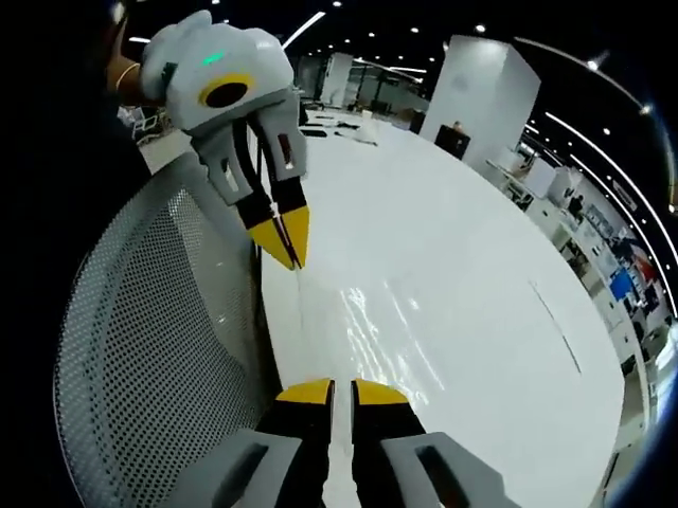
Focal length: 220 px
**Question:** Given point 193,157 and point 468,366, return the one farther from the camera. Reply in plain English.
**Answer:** Point 468,366, it's more distant.

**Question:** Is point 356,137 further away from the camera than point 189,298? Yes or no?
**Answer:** yes

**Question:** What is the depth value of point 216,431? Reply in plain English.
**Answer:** The depth is 11.2 centimeters.

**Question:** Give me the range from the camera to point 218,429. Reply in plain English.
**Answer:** The depth is 11.8 centimeters.

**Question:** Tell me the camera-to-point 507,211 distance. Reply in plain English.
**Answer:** The depth is 72.9 centimeters.

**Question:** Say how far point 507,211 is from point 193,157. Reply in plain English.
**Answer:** Around 103.9 centimeters, point to point.

